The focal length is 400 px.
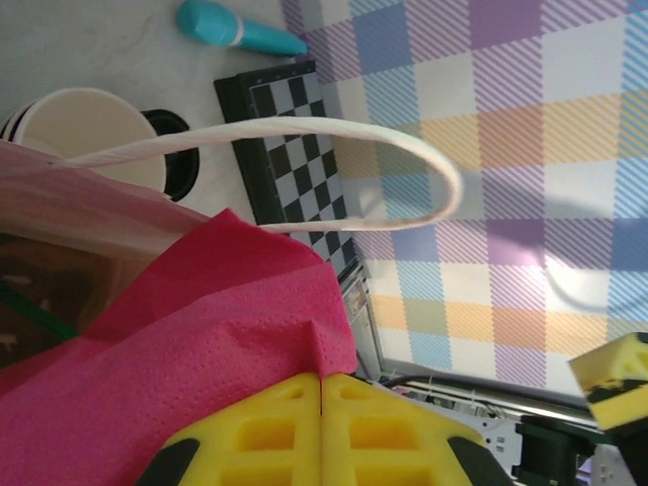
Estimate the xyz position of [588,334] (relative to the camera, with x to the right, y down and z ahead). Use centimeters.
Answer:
(46.0, 15.4, 67.0)

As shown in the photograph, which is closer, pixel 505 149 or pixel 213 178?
pixel 213 178

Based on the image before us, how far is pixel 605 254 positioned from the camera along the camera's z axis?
23.45 inches

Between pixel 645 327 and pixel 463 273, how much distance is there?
0.920ft

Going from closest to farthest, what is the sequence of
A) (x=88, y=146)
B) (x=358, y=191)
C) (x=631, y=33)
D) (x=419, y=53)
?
(x=88, y=146), (x=631, y=33), (x=419, y=53), (x=358, y=191)

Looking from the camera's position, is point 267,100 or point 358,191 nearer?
point 267,100

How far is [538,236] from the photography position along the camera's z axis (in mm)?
633

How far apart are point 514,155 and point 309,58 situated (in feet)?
1.23

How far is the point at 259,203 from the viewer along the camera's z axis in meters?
0.55

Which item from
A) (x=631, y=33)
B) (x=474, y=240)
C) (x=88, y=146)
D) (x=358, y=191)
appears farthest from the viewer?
(x=358, y=191)

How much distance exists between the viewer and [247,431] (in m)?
0.07

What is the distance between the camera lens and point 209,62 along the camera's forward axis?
1.590 ft

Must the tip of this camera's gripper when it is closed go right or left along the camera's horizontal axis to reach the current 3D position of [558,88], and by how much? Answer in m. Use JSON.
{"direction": "right", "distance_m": 0.323}

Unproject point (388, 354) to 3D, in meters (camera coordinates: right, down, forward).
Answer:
(0.163, 0.257, 0.925)

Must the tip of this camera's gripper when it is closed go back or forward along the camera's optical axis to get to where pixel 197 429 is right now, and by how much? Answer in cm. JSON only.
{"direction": "back", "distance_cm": 2.7}

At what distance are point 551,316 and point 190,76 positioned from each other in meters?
0.68

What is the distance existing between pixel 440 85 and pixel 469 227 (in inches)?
9.42

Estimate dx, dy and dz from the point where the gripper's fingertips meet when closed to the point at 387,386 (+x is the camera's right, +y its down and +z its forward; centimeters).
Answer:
(14.4, 26.2, 73.9)

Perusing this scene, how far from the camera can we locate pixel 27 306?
0.31 m

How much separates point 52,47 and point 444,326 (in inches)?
29.83

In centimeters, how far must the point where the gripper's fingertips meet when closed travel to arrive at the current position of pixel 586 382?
14.9

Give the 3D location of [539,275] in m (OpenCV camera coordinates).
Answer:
(0.371, 0.053, 0.662)

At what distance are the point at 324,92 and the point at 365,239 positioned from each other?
0.29 m

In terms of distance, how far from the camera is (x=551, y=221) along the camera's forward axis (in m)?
0.61

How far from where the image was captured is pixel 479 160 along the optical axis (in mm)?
625

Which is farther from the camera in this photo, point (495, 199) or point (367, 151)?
point (367, 151)

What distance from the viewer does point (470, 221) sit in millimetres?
678
